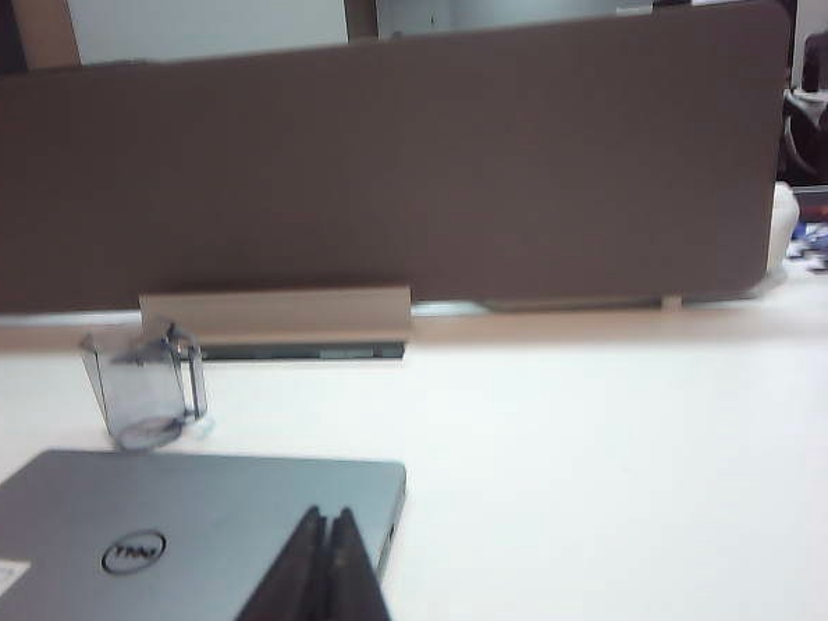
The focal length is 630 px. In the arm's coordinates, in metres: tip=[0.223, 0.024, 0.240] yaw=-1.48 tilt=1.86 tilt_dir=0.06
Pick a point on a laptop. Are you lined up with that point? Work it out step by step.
Laptop: at (109, 536)
Spot straight below the gripper: below the image
Gap right in the image ≈ -0.205 m
Gap up in the image ≈ 0.292 m
Image right, in the arm's axes = (cos(yaw), sin(yaw)) = (cos(-1.48), sin(-1.48)) = (0.091, -0.996)
Image up, in the arm's axes = (-sin(yaw), cos(yaw)) = (0.996, 0.091)
Move = gap right * image right + gap up * image up = -0.205 * (0.091, -0.996) + 0.292 * (0.996, 0.091) = (0.272, 0.231) m
Target = tip + move = (0.223, 0.024) + (0.272, 0.231) = (0.495, 0.255) m
Length of the move = sqrt(0.272^2 + 0.231^2) = 0.357 m
Lined up (within 0.02 m)? 0.357 >= 0.02, so no
